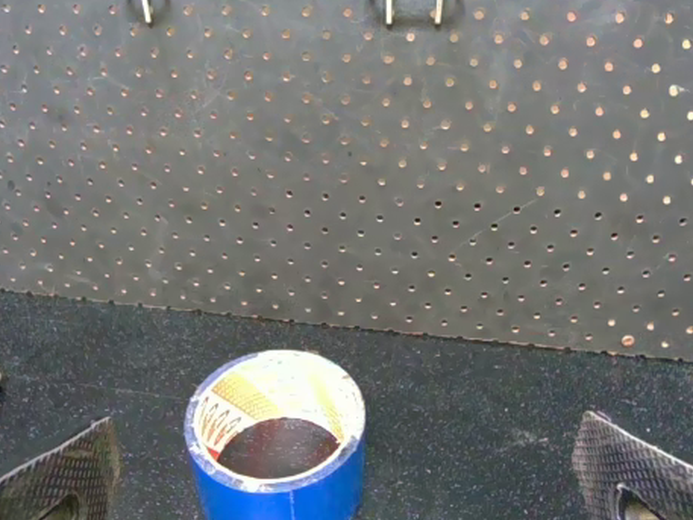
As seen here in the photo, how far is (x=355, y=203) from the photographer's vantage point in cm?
34.1

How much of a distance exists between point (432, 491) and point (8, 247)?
386mm

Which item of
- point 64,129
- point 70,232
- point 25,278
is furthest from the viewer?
point 25,278

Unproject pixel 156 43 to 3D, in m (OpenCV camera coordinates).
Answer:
(-0.123, -0.141, 0.325)

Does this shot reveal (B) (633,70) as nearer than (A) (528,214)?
Yes

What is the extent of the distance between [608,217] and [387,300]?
15.6 cm

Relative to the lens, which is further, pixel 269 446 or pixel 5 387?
pixel 5 387

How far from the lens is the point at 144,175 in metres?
0.36

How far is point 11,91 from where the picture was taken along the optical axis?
357 mm

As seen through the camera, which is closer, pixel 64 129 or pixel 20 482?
pixel 20 482

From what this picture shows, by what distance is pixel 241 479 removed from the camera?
0.21 m

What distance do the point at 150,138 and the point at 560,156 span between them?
274 millimetres

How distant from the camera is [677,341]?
13.20 inches

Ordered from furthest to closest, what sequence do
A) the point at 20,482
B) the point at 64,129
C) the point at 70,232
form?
the point at 70,232
the point at 64,129
the point at 20,482

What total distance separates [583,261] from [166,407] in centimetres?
28.6

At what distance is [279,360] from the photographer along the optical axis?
0.27 metres

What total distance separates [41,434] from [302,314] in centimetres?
18.4

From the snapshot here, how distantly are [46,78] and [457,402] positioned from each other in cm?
35.6

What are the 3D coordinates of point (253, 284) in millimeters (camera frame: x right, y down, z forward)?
(-71, 19, 382)

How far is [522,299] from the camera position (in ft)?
1.13

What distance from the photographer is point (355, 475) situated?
0.23m

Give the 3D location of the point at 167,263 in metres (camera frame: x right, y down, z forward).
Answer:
(-0.140, 0.002, 0.389)

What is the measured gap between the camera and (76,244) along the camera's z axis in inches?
15.67
